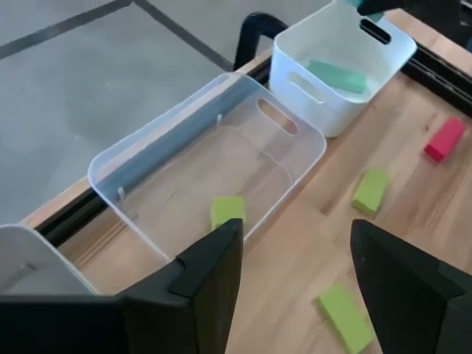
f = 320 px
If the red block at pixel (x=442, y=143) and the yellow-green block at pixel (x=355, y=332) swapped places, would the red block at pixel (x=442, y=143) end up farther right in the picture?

No.

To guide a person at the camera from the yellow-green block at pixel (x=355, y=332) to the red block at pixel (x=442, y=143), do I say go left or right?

Right.

